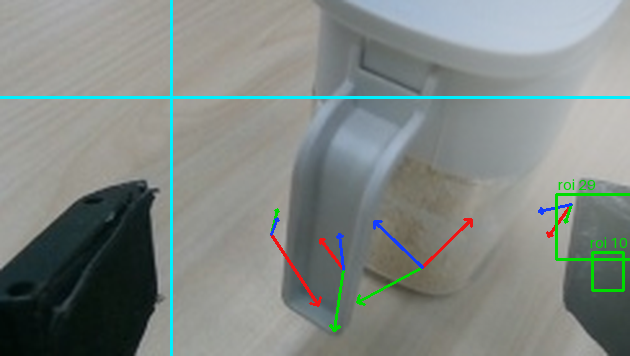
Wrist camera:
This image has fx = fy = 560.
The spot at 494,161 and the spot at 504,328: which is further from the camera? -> The spot at 504,328.
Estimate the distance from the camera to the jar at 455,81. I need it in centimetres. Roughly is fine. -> 13 cm.
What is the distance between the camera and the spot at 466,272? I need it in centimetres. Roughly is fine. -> 19 cm.
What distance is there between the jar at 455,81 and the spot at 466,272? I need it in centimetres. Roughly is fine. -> 9 cm.
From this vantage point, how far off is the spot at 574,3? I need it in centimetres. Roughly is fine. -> 13 cm.
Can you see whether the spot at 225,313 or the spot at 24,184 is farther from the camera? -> The spot at 24,184.
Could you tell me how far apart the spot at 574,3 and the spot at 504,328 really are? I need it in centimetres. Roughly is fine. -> 12 cm.
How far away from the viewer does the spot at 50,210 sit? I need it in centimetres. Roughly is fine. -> 22 cm.
